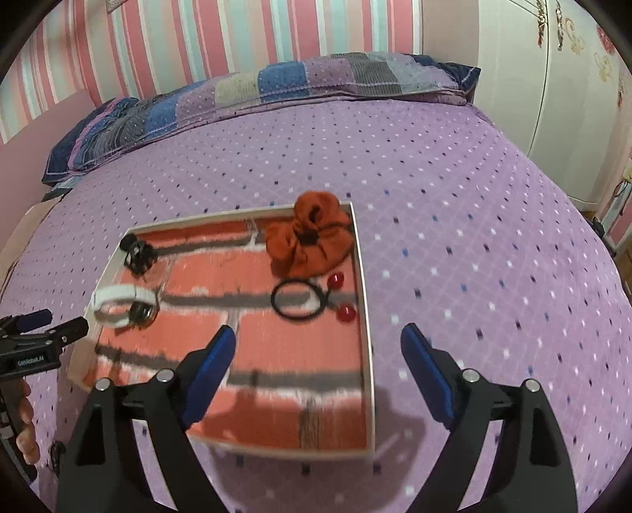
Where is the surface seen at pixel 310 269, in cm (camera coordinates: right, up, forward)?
(-0.6, -1.0, 23.6)

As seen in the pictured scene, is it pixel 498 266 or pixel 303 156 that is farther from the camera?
pixel 303 156

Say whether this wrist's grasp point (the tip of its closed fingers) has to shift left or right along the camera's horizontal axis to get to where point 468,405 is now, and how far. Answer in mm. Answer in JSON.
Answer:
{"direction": "right", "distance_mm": 46}

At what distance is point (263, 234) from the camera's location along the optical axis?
0.288 m

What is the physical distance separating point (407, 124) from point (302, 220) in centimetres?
46.9

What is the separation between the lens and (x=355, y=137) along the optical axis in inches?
18.32

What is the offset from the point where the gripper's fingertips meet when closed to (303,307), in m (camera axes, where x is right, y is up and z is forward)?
(-0.013, -0.008, 0.093)

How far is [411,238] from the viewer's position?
26.4 cm

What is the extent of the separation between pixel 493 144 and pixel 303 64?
68.8 centimetres

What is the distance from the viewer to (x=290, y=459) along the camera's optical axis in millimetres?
137

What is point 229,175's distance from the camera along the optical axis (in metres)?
0.399

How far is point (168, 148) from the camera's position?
1.987 feet

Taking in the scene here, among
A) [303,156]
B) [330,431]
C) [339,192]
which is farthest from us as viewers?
[303,156]

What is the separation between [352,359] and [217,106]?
0.867 meters

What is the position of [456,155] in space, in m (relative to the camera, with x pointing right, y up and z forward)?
(0.278, 0.205, 0.394)

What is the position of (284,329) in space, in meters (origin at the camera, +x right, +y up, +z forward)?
(-0.029, -0.063, 0.210)

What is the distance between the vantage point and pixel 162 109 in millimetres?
674

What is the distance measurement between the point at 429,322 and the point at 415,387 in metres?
0.061

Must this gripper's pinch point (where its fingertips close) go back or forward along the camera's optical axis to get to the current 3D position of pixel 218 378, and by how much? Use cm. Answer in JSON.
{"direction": "back", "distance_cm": 4.0}

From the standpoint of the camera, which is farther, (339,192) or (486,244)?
(339,192)

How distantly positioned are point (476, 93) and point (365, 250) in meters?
0.908

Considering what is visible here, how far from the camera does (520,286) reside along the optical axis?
20.1cm

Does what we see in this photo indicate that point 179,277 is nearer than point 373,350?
No

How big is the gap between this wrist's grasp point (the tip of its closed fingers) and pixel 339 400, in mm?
83

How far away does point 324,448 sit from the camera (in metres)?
0.142

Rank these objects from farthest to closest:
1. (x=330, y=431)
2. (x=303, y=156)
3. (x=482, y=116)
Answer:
(x=482, y=116) > (x=303, y=156) > (x=330, y=431)

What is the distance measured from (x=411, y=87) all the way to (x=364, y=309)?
855 mm
